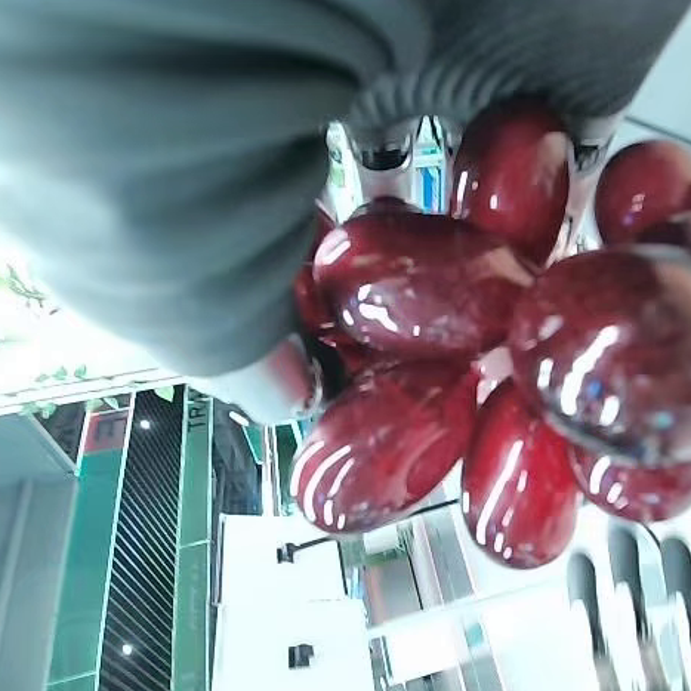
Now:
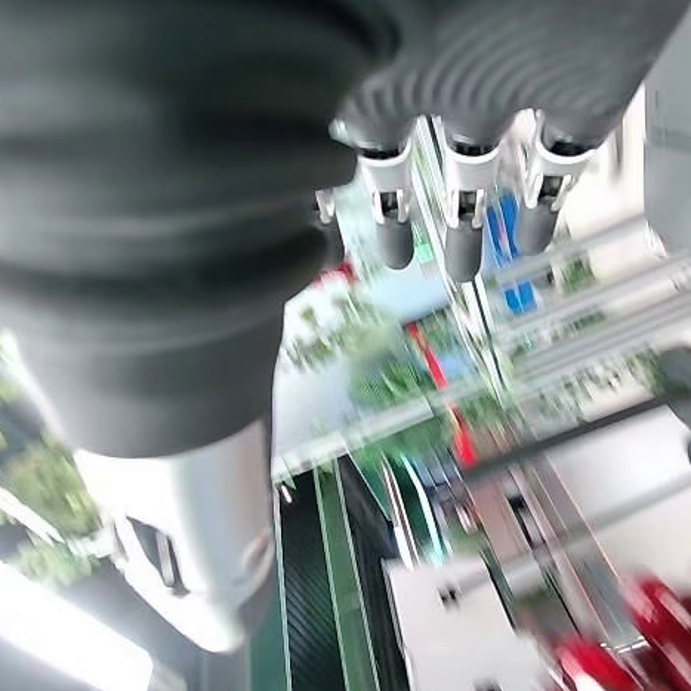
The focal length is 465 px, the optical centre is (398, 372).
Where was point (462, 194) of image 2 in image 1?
moved
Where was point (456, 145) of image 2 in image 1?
moved
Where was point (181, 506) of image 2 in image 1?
moved
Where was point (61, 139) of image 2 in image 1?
moved
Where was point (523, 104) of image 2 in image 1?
moved
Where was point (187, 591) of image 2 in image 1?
moved
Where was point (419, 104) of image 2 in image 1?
moved
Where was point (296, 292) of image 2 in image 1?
moved
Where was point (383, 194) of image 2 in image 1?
moved
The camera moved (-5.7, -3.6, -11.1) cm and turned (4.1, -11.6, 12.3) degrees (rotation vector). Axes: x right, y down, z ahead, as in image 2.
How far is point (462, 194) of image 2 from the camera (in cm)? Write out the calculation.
Match in image 1: it moved, so can't triangulate
Depth by eye ≈ 14.2 cm
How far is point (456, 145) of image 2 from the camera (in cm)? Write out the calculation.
Match in image 1: it moved, so can't triangulate
Depth by eye ≈ 11.4 cm
